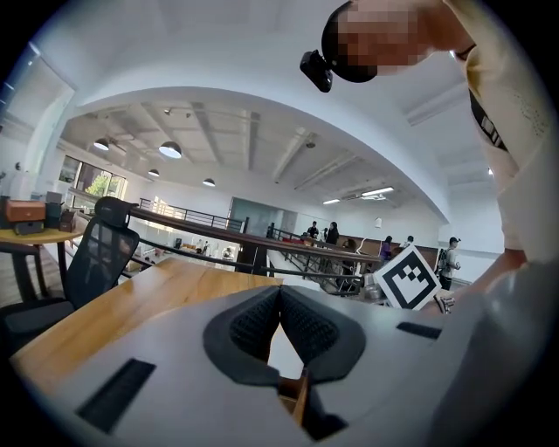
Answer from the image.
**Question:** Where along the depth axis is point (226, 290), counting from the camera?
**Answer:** 62.2 cm.

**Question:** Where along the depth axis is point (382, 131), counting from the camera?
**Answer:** 135.3 cm.

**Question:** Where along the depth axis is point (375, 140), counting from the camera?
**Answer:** 126.9 cm.

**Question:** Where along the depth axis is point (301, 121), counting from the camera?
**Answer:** 116.3 cm.

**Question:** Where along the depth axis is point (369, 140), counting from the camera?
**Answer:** 124.3 cm.

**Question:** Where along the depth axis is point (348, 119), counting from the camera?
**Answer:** 119.9 cm.

